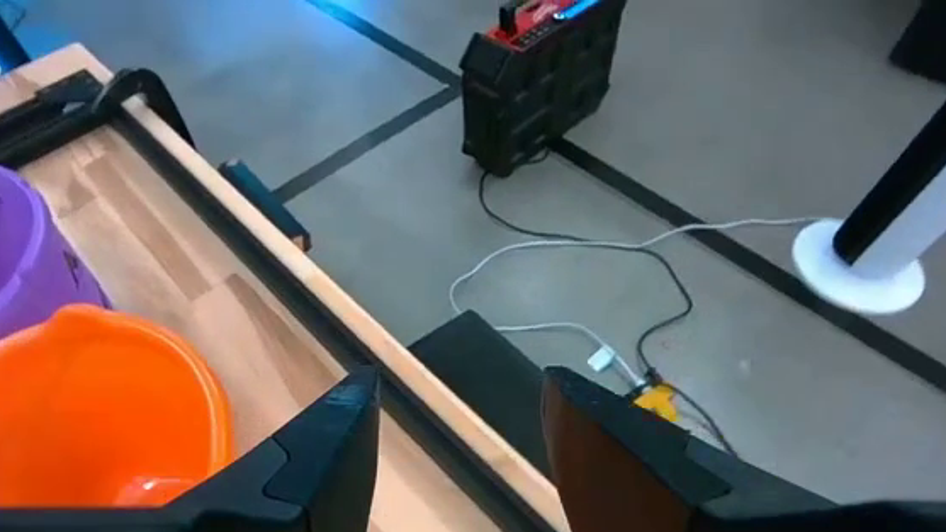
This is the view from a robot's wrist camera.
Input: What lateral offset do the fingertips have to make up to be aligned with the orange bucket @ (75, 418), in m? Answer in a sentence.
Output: The lateral move that lines the hand up with the orange bucket @ (75, 418) is 0.204 metres left.
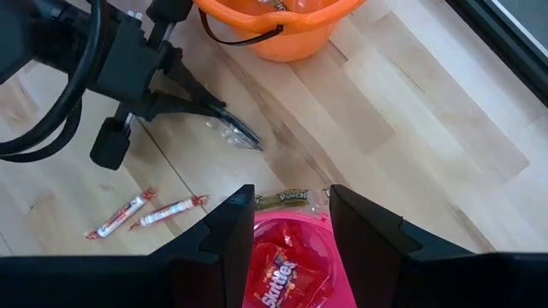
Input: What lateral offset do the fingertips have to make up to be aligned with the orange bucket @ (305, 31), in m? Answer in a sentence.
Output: The lateral move that lines the hand up with the orange bucket @ (305, 31) is 0.011 metres right.
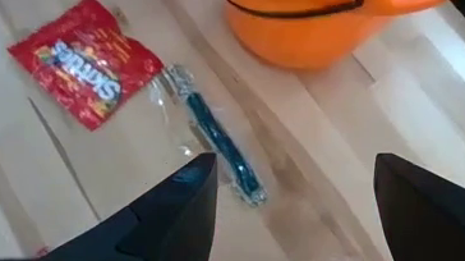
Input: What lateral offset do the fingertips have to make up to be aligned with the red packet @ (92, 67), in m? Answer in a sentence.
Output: The lateral move that lines the hand up with the red packet @ (92, 67) is 0.136 metres left.
